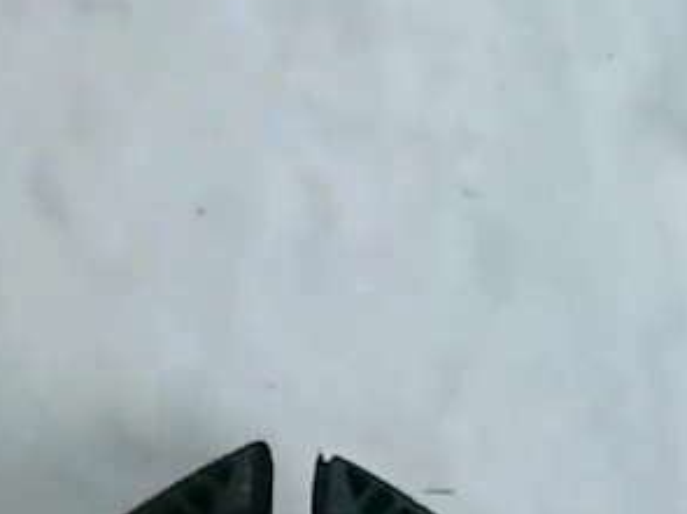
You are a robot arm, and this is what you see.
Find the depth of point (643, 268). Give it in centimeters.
Looks like 18.1 cm.
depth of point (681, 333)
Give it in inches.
Estimated at 7.1 in.
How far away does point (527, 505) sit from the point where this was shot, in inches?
6.7 in, roughly.
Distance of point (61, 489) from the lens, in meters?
The depth is 0.164 m.
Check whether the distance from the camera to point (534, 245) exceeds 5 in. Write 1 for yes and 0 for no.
1
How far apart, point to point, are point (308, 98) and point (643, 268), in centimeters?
I'd say 6.4 cm.
